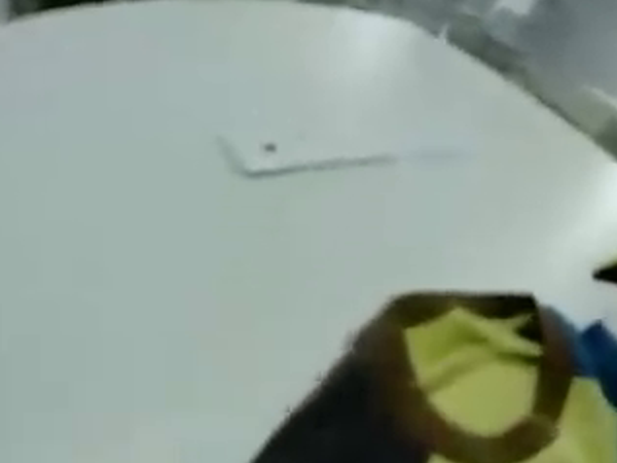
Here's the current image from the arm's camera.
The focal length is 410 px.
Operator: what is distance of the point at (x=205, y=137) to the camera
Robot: 30.4 cm
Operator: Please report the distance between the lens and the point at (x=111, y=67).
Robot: 38.1 cm
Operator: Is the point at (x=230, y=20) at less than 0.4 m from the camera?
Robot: nope
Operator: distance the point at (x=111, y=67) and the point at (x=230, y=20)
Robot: 27.3 cm
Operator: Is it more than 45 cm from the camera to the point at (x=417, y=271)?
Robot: nope
